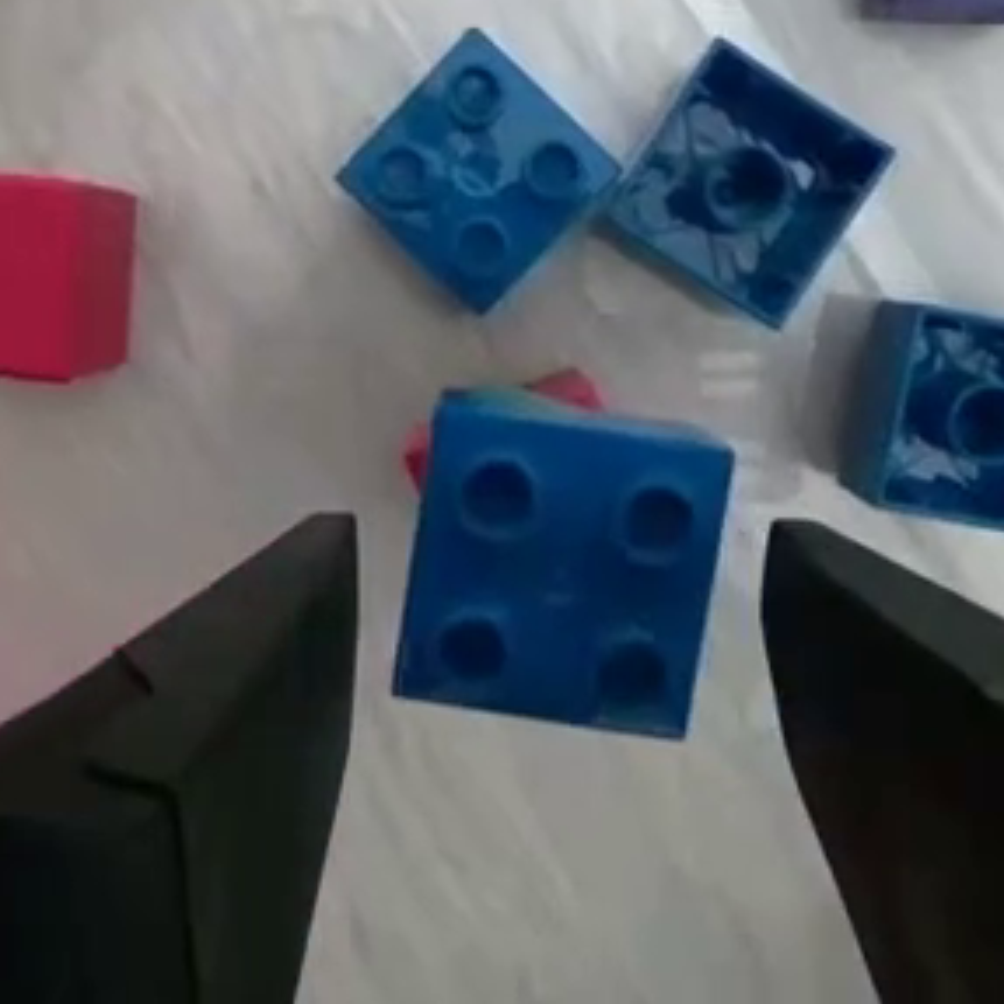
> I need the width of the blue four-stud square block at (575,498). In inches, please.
about 1.2 inches
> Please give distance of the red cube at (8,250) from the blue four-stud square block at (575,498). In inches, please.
about 4.1 inches
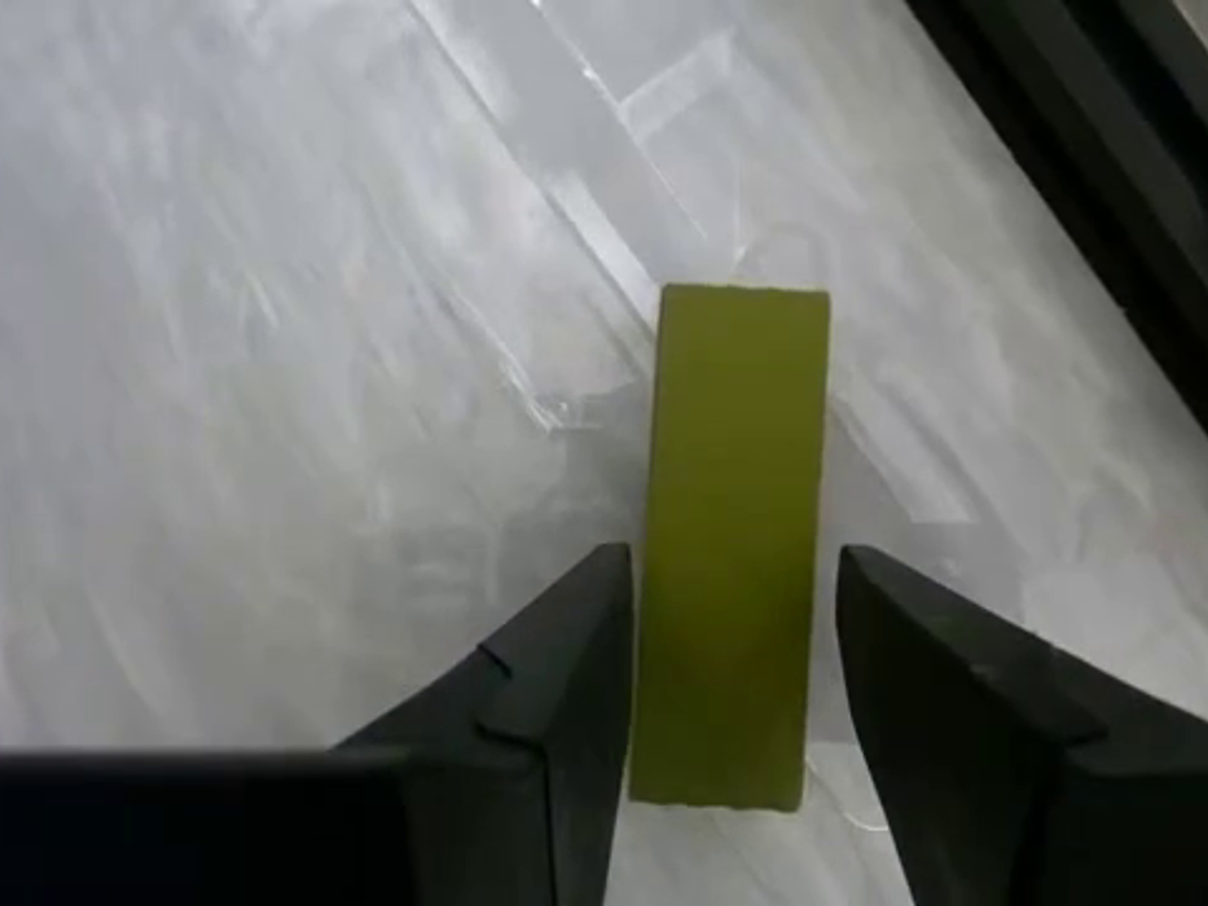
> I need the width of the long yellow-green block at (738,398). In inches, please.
about 0.9 inches
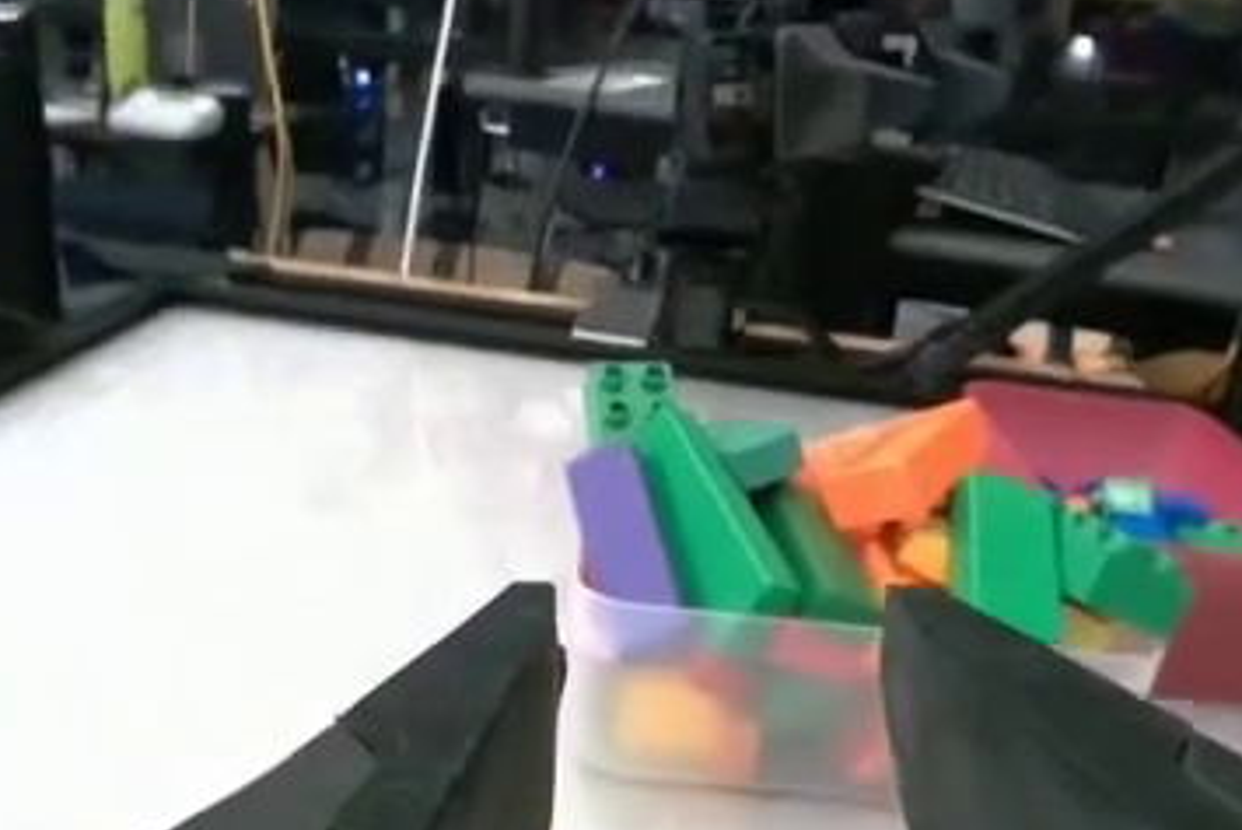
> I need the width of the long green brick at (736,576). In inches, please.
about 1.1 inches
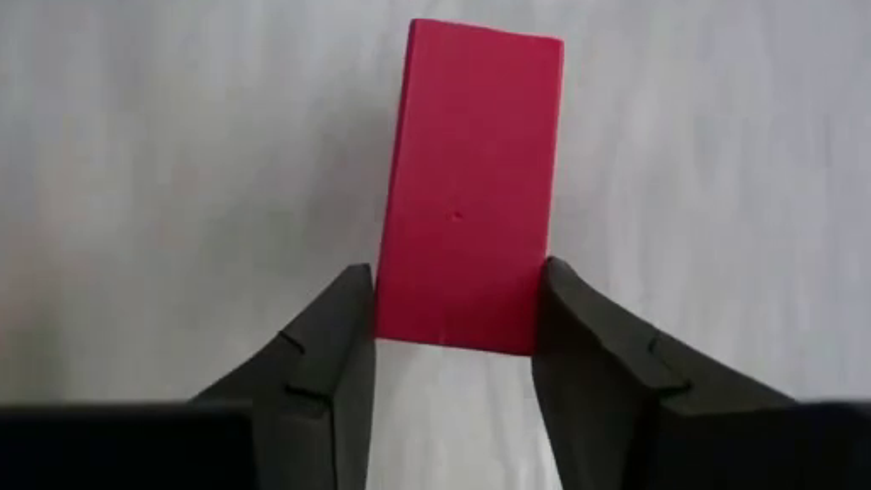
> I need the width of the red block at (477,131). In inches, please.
about 1.1 inches
